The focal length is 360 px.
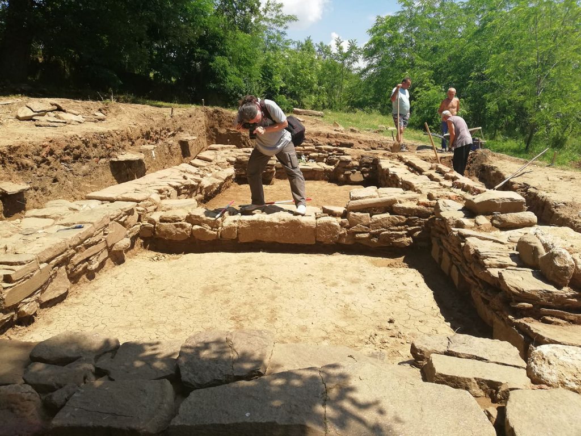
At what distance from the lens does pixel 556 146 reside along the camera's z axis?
39.9 ft

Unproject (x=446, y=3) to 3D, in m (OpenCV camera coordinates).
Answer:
(10.25, -14.10, 23.58)

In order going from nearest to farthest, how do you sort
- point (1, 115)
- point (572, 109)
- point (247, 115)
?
1. point (247, 115)
2. point (1, 115)
3. point (572, 109)

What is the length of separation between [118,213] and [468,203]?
4867mm

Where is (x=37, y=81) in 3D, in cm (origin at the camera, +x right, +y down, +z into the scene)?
(-739, -399, 1048)

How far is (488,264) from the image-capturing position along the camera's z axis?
11.9 feet

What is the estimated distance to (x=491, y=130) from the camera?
18.2 meters

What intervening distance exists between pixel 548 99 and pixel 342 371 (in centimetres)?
1434

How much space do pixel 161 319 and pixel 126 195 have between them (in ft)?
8.57

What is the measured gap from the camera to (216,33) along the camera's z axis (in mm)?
14945

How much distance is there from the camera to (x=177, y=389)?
7.31 ft

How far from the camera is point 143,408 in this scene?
6.13 feet

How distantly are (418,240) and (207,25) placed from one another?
13.2 m

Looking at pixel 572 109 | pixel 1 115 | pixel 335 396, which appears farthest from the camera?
pixel 572 109

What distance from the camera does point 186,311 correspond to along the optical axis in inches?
153

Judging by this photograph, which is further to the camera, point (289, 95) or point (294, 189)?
point (289, 95)

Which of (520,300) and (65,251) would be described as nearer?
(520,300)

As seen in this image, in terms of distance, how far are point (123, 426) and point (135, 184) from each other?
5.34m

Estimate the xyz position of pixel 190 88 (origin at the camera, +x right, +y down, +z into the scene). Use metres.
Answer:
(-4.45, -5.80, 16.02)

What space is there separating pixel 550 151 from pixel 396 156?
5.65 metres

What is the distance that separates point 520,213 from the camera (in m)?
4.59

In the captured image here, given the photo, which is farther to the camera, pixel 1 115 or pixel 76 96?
pixel 76 96

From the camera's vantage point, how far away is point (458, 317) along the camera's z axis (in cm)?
393
